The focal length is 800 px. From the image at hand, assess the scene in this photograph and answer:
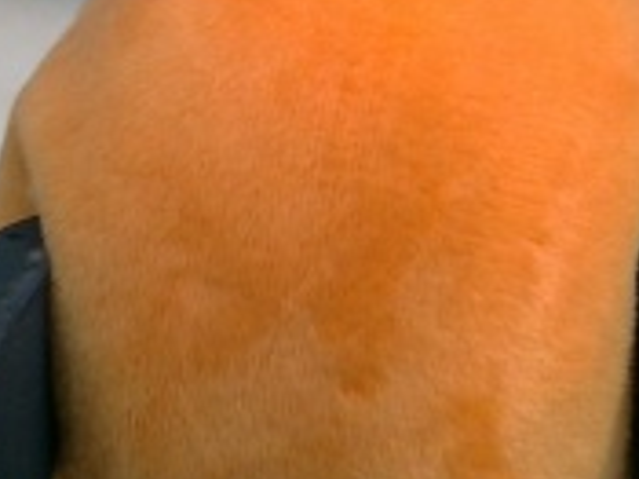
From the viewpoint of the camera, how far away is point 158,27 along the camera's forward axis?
8.4cm

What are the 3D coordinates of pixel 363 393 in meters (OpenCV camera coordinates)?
(0.004, 0.013, 0.071)

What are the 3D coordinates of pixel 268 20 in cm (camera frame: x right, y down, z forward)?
(-0.5, -2.2, 8.0)

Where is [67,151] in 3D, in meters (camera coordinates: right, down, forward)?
(-0.027, -0.010, 0.084)

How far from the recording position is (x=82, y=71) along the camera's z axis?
8.8cm

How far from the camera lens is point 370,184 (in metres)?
0.07

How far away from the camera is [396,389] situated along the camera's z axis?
0.07 m

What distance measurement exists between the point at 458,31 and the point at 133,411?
0.05m

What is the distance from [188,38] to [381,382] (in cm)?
4.0

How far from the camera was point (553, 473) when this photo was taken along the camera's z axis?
7.2cm

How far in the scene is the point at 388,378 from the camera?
0.07 meters

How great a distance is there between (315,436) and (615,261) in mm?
33

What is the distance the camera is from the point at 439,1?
8.1 cm

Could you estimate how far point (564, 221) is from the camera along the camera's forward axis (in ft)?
0.25

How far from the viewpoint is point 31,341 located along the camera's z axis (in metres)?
0.08

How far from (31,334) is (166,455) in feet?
0.06
